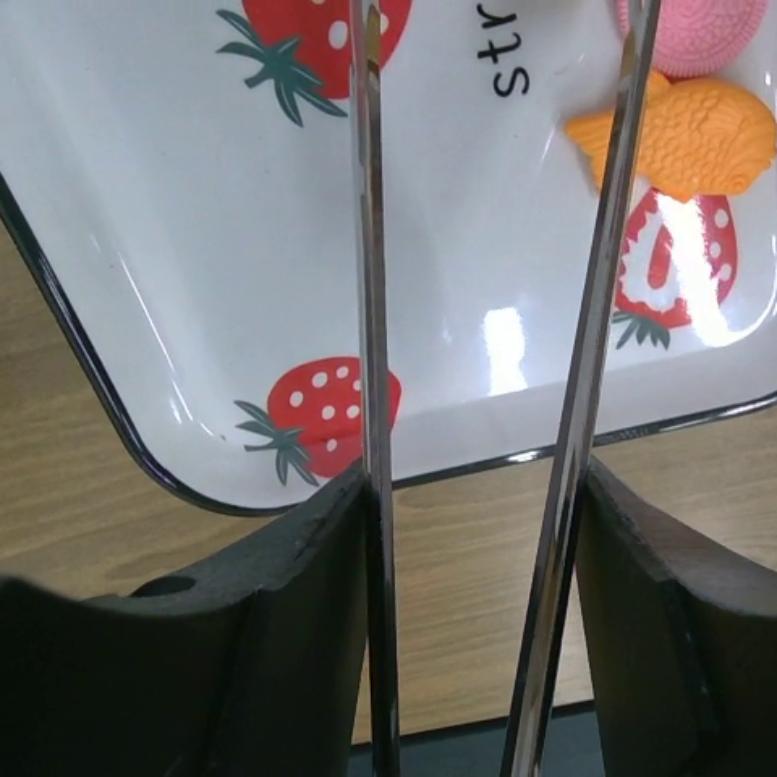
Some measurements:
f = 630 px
The left-right offset of the pink cookie with respect to the end effector is 6.6 centimeters to the right.
The range from the camera to the pink cookie is 18.4 centimeters.
